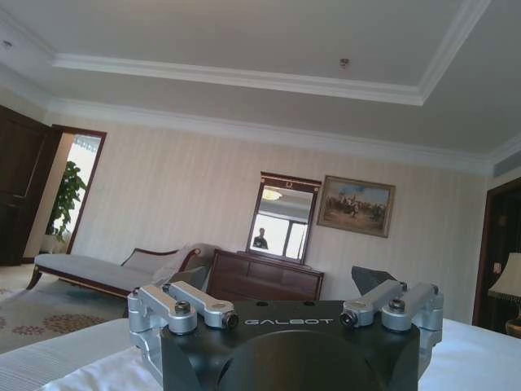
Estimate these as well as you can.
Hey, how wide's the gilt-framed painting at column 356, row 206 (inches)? 31.0 in
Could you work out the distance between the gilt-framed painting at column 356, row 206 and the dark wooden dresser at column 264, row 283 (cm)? 137.0 cm
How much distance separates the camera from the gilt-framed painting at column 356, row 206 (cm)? 363.3 cm
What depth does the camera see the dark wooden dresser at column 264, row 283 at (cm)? 320.4 cm
